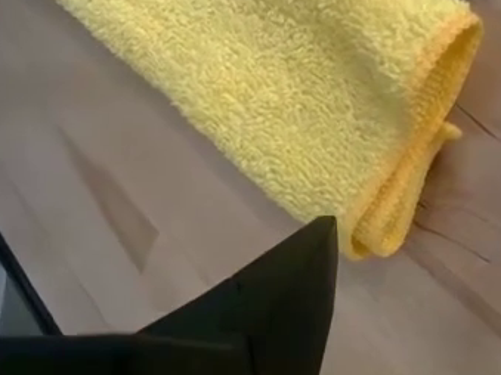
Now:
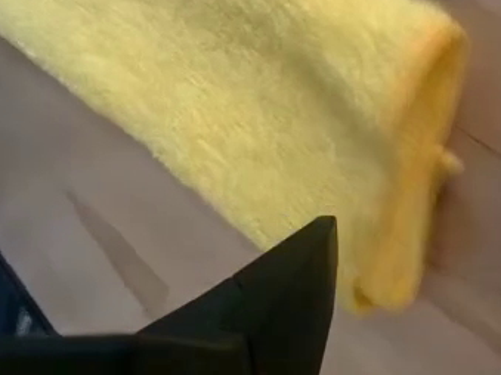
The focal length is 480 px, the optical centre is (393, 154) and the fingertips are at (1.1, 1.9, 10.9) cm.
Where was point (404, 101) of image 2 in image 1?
[424, 77]
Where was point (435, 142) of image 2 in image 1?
[441, 117]
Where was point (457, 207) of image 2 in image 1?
[449, 177]
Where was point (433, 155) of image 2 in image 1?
[437, 127]
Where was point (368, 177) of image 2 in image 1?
[383, 140]
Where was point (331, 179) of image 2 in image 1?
[347, 138]
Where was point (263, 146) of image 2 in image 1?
[287, 105]
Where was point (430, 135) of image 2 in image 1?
[439, 109]
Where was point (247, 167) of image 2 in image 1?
[268, 122]
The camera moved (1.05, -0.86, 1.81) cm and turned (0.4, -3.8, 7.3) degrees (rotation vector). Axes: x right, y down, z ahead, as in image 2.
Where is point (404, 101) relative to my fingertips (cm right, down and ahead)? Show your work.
In image 1: (424, 77)
Lens distortion: small
Corrected for the turn = (424, 77) rotated by (-0.4, 3.8, -7.3) degrees = (446, 75)
Disparity in x = 446 - 404 = 42 px
Pixels from centre = 446 - 393 = 53 px
Depth = (focal length * move right - pixels from centre * move ahead) / disparity = (480 * 1.05 - 53 * 1.81) / 42 = (504 - 95.93) / 42 = 408.07 / 42 = 9.7 cm
Right of the camera = (x - centre x) * depth / focal length = (404 - 393) * 9.7 / 480 = 0.2 cm
Down from the camera = (y - centre y) * depth / focal length = (101 - 154) * 9.7 / 480 = -1.1 cm
Offset = (right, down, depth) - fingertips = (0.2, -1.1, 9.7) - (1.1, 1.9, 10.9) = (-0.9, -3.0, -1.2) cm
Would closing now pinch that exact spot? no
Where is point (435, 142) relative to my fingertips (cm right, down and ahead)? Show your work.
In image 1: (441, 117)
Lens distortion: small
Corrected for the turn = (441, 117) rotated by (-0.4, 3.8, -7.3) degrees = (468, 112)
Disparity in x = 468 - 435 = 33 px
Pixels from centre = 468 - 393 = 75 px
Depth = (focal length * move right - pixels from centre * move ahead) / disparity = (480 * 1.05 - 75 * 1.81) / 33 = (504 - 135.75) / 33 = 368.25 / 33 = 11.2 cm
Right of the camera = (x - centre x) * depth / focal length = (435 - 393) * 11.2 / 480 = 1.0 cm
Down from the camera = (y - centre y) * depth / focal length = (142 - 154) * 11.2 / 480 = -0.3 cm
Offset = (right, down, depth) - fingertips = (1.0, -0.3, 11.2) - (1.1, 1.9, 10.9) = (-0.1, -2.2, 0.3) cm
Would closing now pinch that exact spot? no
